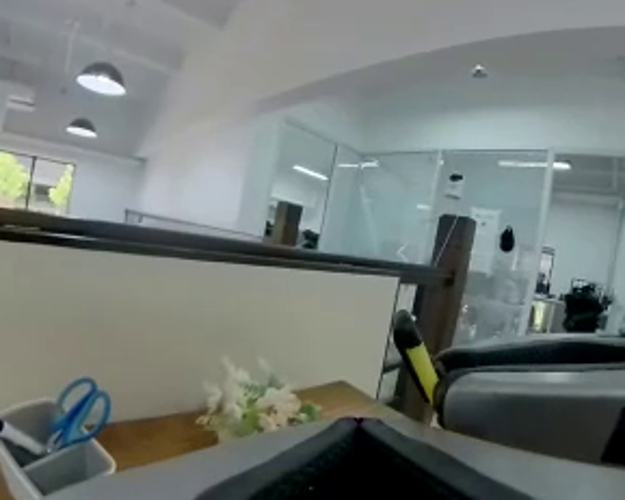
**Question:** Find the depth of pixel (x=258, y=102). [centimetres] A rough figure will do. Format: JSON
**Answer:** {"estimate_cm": 291}

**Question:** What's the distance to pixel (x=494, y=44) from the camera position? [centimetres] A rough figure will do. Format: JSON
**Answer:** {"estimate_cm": 134}

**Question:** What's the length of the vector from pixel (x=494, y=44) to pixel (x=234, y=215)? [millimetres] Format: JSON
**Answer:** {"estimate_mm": 2673}

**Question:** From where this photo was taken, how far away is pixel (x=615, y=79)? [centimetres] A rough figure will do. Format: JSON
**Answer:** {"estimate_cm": 213}

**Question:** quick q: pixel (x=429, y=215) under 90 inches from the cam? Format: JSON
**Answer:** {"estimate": false}

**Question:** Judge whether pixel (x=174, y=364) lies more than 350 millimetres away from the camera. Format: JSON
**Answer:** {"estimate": true}

